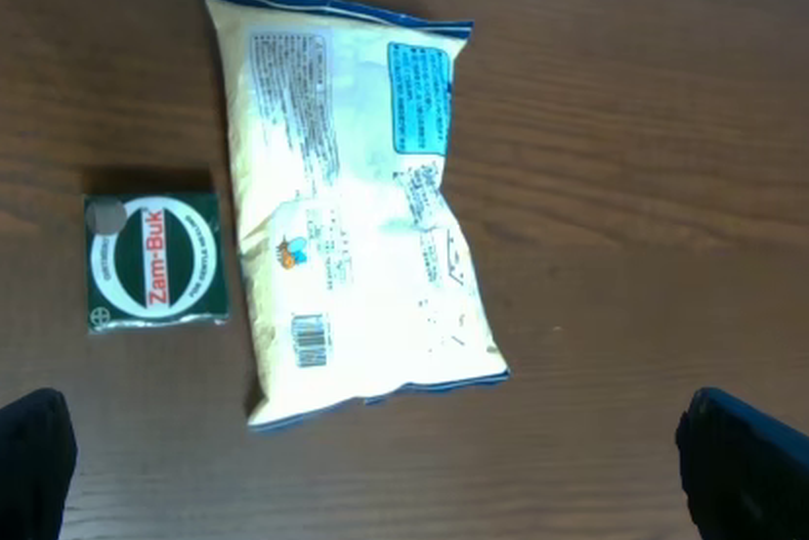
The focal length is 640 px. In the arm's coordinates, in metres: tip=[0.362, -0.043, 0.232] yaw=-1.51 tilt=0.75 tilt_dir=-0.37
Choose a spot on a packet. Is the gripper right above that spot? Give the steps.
Packet: at (372, 329)
Where the gripper would land: (193, 363)
Error right in the picture ~ 0.077 m
Error up in the picture ~ 0.017 m
Picture right, in the arm's axes = (cos(yaw), sin(yaw)) = (cos(-1.51), sin(-1.51)) = (0.061, -0.998)
Picture up, in the arm's axes = (-sin(yaw), cos(yaw)) = (0.998, 0.061)
Move = error right * picture right + error up * picture up = 0.077 * (0.061, -0.998) + 0.017 * (0.998, 0.061) = (0.022, -0.076) m
Target = tip + move = (0.362, -0.043) + (0.022, -0.076) = (0.384, -0.119) m
Distance to move = sqrt(0.022**2 + (-0.076)**2) = 0.079 m
Lined up (within 0.02 m)? 0.079 >= 0.02, so no
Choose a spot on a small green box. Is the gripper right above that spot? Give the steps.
Small green box: at (155, 231)
Where the gripper would land: (193, 363)
Error right in the picture ~ -0.023 m
Error up in the picture ~ 0.061 m
Picture right, in the arm's axes = (cos(yaw), sin(yaw)) = (cos(-1.51), sin(-1.51)) = (0.061, -0.998)
Picture up, in the arm's axes = (-sin(yaw), cos(yaw)) = (0.998, 0.061)
Move = error right * picture right + error up * picture up = -0.023 * (0.061, -0.998) + 0.061 * (0.998, 0.061) = (0.059, 0.027) m
Target = tip + move = (0.362, -0.043) + (0.059, 0.027) = (0.421, -0.016) m
Distance to move = sqrt(0.059**2 + 0.027**2) = 0.065 m
Lined up (within 0.02 m)? 0.065 >= 0.02, so no
